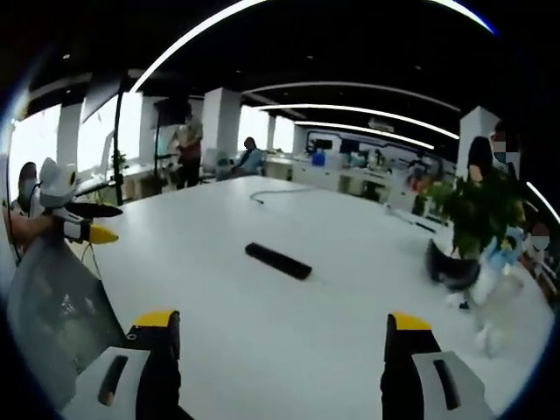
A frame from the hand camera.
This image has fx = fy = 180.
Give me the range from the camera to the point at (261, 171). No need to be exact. The distance between the lens and the point at (261, 171) is 2.8 m.
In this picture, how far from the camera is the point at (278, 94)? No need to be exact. Relative to the camera, the point at (278, 94) sits at a depth of 3.8 m.
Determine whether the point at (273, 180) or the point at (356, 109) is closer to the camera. When the point at (273, 180) and the point at (356, 109) are compared by distance to the camera, the closer is the point at (273, 180).
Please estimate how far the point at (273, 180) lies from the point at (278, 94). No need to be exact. The actual distance between the point at (273, 180) and the point at (278, 94) is close to 3.9 m.
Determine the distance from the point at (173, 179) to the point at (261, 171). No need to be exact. Measured point to point, the point at (173, 179) and the point at (261, 171) are 1.3 m apart.
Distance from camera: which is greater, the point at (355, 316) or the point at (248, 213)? Of the point at (355, 316) and the point at (248, 213), the camera is farther from the point at (248, 213).
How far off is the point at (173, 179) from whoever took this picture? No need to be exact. The depth of the point at (173, 179) is 2.1 m.
